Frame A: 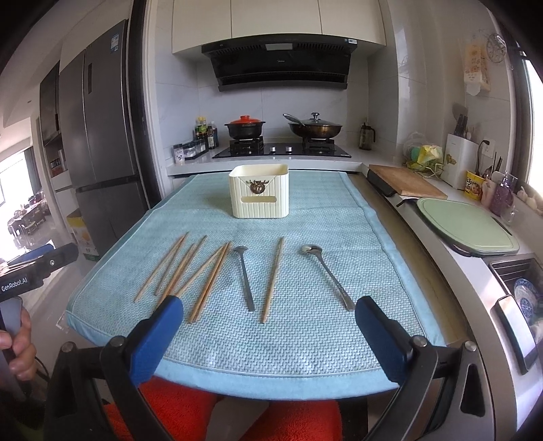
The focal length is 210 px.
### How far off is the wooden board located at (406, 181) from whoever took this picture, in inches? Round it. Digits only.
24

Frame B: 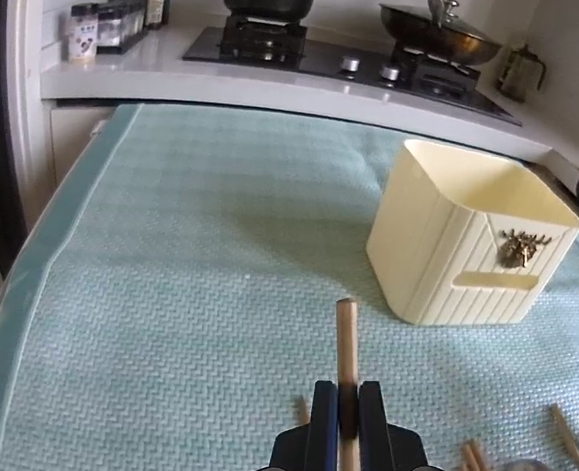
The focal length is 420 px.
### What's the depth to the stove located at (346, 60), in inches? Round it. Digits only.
32

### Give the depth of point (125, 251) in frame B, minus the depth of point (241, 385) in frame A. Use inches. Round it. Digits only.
6

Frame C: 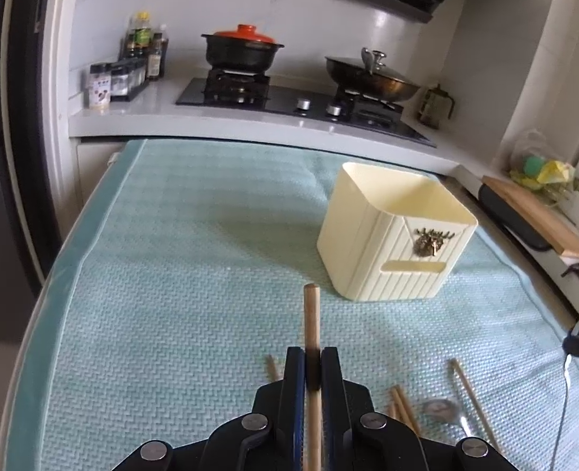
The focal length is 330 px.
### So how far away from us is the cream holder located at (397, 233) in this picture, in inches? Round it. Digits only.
13

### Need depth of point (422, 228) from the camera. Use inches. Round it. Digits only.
13

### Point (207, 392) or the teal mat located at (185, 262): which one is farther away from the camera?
teal mat located at (185, 262)

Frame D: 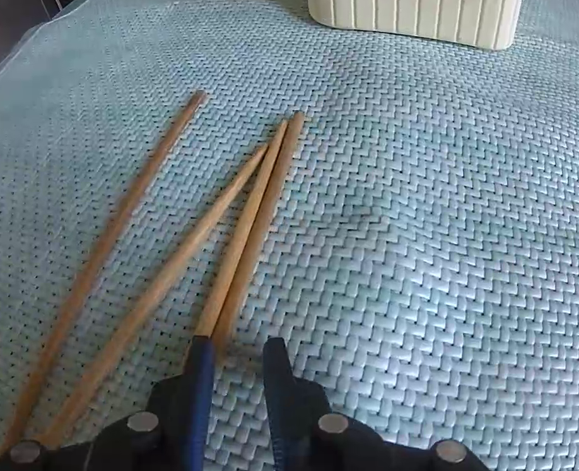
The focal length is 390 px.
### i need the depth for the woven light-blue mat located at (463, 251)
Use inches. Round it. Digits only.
6

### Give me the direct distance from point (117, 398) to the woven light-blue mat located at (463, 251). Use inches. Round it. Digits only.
6

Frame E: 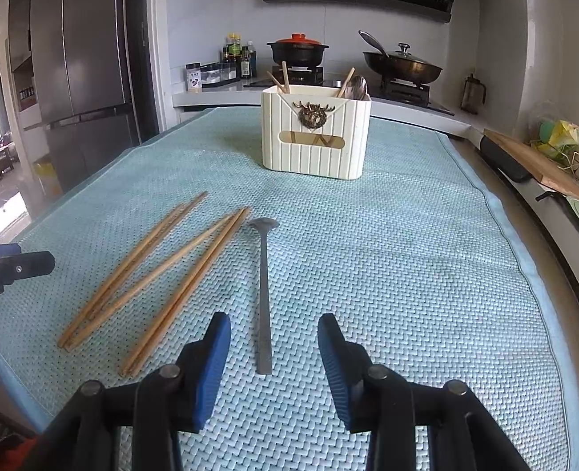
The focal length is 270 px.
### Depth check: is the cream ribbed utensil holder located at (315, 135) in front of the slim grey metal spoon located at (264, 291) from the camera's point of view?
No

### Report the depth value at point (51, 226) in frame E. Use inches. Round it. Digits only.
12

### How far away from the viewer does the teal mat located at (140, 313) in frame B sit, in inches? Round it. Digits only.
13

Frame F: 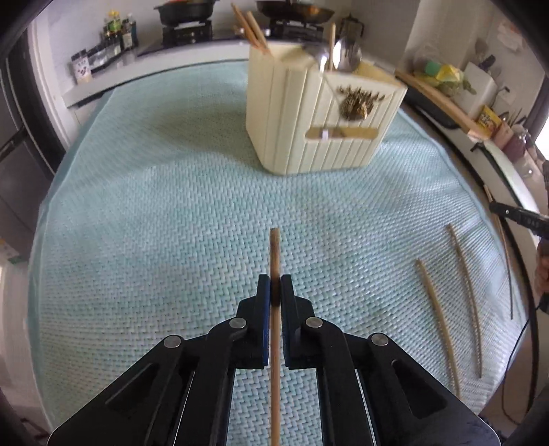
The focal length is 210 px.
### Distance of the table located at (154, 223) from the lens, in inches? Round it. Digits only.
7

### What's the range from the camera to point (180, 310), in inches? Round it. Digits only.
6

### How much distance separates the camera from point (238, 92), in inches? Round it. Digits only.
14

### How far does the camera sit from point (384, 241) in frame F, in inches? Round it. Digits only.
8

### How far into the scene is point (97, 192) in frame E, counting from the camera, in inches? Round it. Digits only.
15

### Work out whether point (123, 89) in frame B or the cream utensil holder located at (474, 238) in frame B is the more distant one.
point (123, 89) in frame B

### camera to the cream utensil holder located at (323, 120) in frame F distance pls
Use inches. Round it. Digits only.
7

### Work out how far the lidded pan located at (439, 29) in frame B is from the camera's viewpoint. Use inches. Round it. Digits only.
32

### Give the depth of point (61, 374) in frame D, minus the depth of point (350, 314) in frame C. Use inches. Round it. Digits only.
-9

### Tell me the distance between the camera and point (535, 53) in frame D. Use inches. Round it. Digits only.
9

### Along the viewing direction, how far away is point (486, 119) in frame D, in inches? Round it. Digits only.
7

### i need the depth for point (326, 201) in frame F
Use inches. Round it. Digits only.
9

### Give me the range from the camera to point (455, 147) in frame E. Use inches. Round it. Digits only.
25

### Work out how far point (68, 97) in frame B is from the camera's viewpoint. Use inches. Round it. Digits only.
26

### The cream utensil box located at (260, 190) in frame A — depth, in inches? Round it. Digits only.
21

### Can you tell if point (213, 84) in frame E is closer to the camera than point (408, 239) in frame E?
No

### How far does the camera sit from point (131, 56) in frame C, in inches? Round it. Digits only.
34

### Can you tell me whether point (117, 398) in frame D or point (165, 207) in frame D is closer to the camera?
point (117, 398) in frame D

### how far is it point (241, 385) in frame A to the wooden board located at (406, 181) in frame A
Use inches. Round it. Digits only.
30

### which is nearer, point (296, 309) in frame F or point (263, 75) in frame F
point (296, 309) in frame F

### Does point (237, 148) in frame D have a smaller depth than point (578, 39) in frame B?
Yes

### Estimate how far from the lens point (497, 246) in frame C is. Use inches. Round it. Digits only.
24

